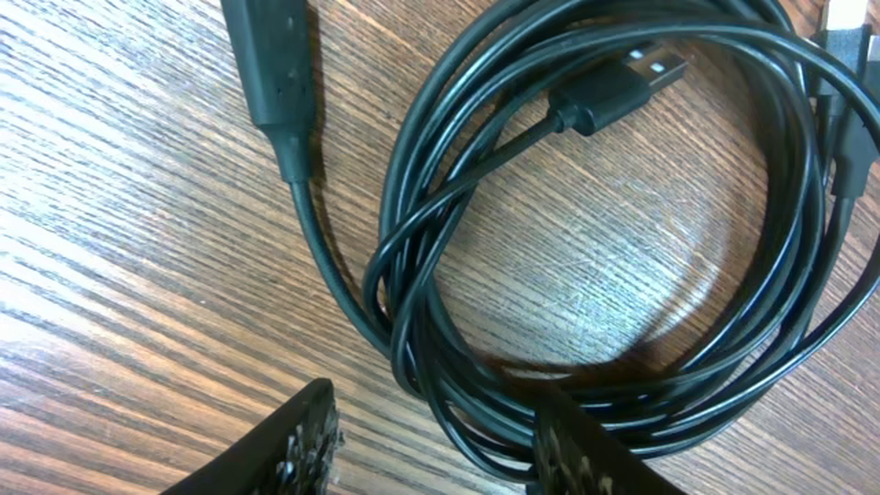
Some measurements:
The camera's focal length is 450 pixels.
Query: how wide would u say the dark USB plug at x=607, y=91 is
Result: 1.2 cm
